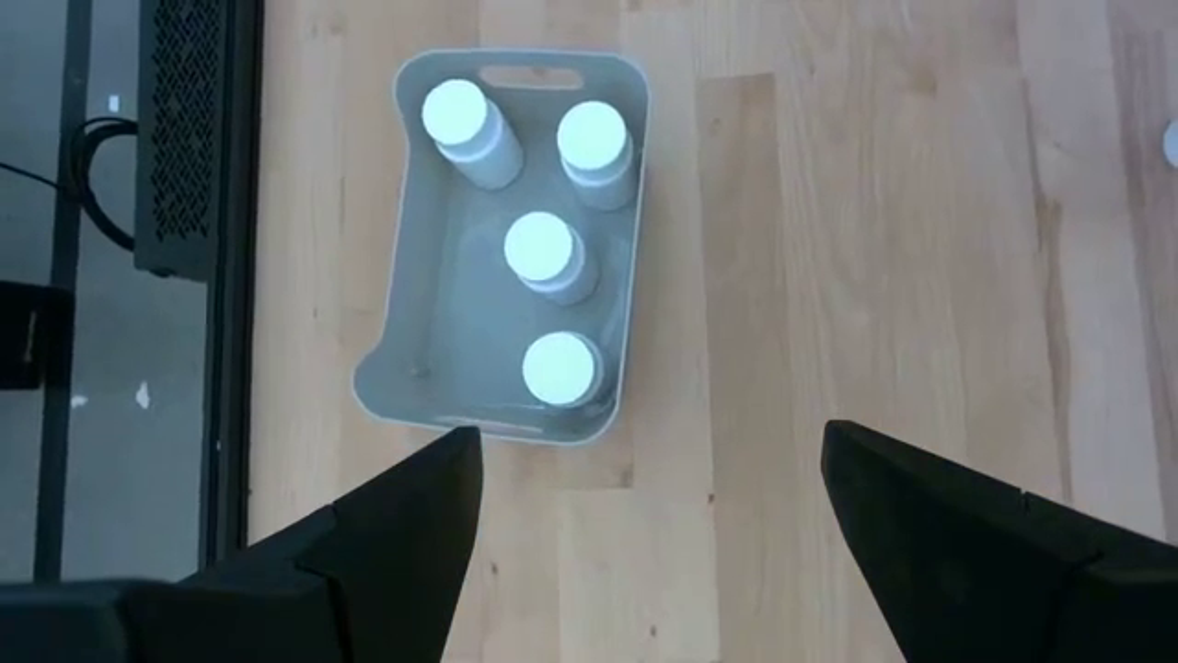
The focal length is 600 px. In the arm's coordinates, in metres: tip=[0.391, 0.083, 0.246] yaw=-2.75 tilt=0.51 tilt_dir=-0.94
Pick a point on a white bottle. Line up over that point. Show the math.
White bottle: at (468, 127)
Spot straight below the gripper: (668, 428)
Gap right in the image ~ -0.099 m
Gap up in the image ~ 0.158 m
Image right, in the arm's axes = (cos(yaw), sin(yaw)) = (cos(-2.75), sin(-2.75)) = (-0.924, -0.382)
Image up, in the arm's axes = (-sin(yaw), cos(yaw)) = (0.382, -0.924)
Move = gap right * image right + gap up * image up = -0.099 * (-0.924, -0.382) + 0.158 * (0.382, -0.924) = (0.152, -0.108) m
New position = tip + move = (0.391, 0.083) + (0.152, -0.108) = (0.543, -0.025) m
Length of the move = sqrt(0.152**2 + (-0.108)**2) = 0.186 m
Lined up before moving (within 0.02 m)? 0.186 >= 0.02, so no
